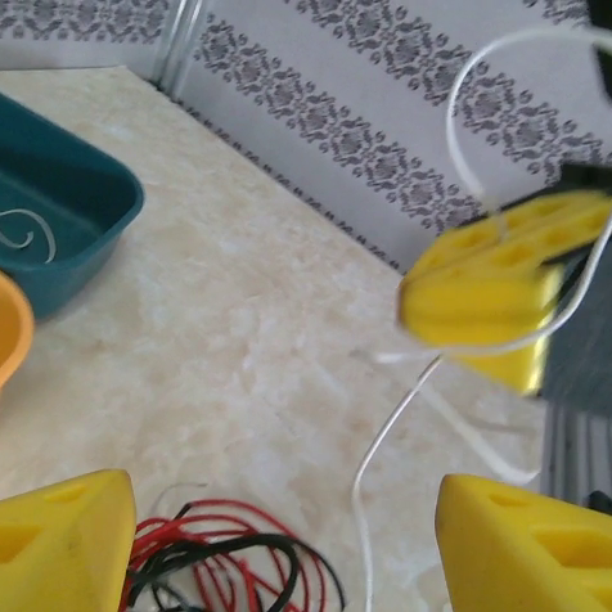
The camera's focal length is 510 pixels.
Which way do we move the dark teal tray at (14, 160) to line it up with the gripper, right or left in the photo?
right
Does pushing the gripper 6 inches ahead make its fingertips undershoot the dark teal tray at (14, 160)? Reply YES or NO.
YES
